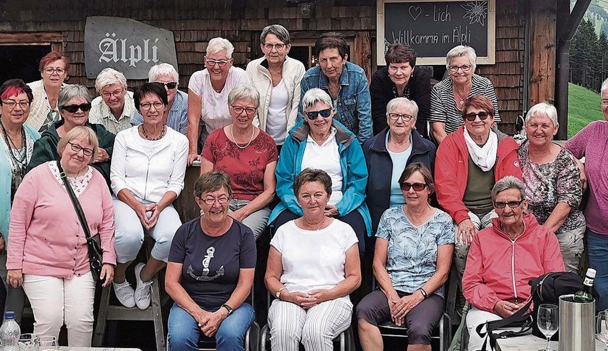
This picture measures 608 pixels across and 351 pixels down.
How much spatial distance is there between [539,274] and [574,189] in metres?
0.68

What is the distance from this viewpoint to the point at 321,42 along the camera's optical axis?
457 cm

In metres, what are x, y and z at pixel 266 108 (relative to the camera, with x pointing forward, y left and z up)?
(4.78, 0.24, 0.44)

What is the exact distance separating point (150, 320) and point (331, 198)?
1465 millimetres

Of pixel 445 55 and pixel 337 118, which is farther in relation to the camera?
pixel 445 55

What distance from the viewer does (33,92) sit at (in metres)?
4.93

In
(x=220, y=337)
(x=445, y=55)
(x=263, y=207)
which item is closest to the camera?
(x=220, y=337)

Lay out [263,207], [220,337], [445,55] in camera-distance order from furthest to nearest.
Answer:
[445,55] > [263,207] > [220,337]

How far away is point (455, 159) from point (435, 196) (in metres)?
0.28

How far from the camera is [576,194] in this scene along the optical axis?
410 centimetres

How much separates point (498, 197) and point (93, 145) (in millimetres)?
2158

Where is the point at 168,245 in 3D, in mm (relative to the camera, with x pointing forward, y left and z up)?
(4070, 761, -396)

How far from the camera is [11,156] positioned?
4191mm

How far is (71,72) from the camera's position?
737 cm

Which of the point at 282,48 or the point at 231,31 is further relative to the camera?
the point at 231,31

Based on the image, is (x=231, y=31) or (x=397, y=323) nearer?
(x=397, y=323)

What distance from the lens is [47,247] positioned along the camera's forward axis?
3.86 meters

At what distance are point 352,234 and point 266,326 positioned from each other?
68 centimetres

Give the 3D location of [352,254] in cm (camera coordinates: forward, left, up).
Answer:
(391, -26, -43)

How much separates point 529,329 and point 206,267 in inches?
64.9

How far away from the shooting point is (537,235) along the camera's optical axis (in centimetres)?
373

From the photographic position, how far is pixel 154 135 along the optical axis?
4281mm

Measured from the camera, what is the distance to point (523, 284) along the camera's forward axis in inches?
144
